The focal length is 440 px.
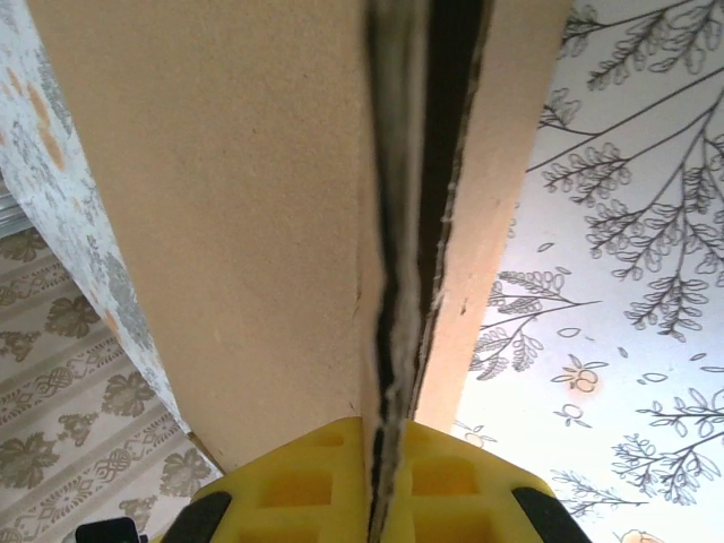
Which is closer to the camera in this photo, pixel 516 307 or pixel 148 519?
pixel 516 307

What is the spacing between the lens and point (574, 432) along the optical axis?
0.473 feet

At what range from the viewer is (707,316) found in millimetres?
101

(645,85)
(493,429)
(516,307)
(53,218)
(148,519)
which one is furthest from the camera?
(148,519)

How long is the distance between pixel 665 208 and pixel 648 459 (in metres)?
0.079

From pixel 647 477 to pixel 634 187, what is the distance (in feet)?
0.304

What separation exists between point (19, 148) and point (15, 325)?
0.285 m

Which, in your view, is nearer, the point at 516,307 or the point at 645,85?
the point at 645,85

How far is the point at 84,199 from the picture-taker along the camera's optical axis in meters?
0.385

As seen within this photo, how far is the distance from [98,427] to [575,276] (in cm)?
68.1

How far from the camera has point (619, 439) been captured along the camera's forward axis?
133mm

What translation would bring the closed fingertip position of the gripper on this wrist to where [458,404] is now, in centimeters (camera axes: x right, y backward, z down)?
(3.6, -8.2, 1.7)

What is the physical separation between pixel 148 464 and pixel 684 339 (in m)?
0.685

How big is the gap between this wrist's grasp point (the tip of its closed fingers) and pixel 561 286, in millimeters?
68

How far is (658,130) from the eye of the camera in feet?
0.298

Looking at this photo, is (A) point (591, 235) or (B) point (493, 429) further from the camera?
(B) point (493, 429)

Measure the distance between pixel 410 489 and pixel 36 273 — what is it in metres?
0.762

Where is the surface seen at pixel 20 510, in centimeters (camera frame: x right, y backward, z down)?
(-42.1, -53.5, 29.3)

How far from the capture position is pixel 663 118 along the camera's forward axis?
8.9 centimetres

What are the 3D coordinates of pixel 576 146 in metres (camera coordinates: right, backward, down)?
(0.049, -0.103, -0.029)

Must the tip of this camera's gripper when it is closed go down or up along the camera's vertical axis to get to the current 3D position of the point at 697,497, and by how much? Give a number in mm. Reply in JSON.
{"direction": "down", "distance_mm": 29}

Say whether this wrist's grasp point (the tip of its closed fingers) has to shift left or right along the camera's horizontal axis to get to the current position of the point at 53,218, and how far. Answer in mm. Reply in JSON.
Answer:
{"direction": "left", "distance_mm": 355}

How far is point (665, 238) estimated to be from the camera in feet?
0.326

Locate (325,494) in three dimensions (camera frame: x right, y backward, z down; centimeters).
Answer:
(-0.6, -6.9, 3.5)

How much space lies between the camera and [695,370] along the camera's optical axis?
0.109 metres

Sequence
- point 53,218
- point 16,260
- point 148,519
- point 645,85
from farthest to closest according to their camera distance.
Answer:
point 16,260
point 148,519
point 53,218
point 645,85

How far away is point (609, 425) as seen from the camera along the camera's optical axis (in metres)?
0.134
